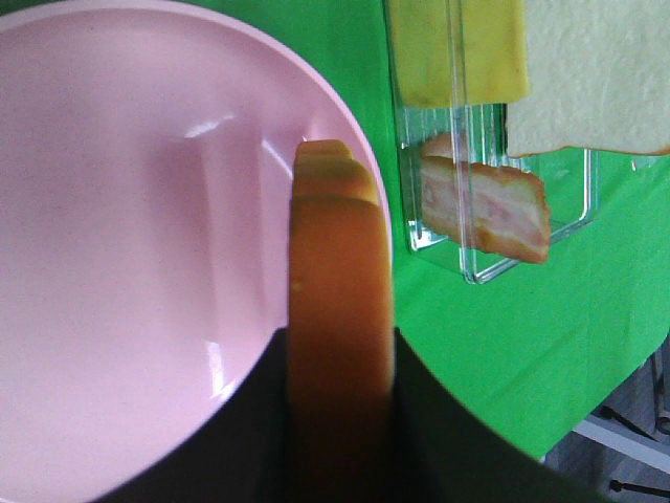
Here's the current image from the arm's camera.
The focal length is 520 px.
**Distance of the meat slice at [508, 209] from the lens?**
23.6 centimetres.

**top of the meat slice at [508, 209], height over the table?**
9.0 centimetres.

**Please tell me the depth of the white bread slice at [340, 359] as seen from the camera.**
8.2 centimetres.

